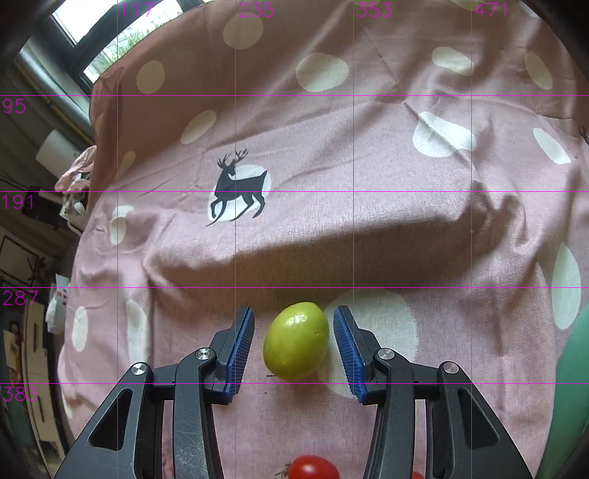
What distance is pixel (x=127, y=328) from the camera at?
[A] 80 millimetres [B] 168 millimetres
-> B
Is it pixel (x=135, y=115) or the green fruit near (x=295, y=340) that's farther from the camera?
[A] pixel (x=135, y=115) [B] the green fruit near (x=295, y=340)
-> A
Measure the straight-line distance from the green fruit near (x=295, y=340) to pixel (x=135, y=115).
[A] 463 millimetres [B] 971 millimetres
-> A
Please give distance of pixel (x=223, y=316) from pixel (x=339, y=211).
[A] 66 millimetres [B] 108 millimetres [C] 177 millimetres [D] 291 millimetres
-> B
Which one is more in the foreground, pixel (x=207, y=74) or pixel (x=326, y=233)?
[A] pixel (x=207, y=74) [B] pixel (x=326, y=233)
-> B
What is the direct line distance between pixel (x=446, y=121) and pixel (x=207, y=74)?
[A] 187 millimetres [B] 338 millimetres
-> B
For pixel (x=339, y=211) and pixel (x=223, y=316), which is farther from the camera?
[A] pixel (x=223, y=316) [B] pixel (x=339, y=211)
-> A
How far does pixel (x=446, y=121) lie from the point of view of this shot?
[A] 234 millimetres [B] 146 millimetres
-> B
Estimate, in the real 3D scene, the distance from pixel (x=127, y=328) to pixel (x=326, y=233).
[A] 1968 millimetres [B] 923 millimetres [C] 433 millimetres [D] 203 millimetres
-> D
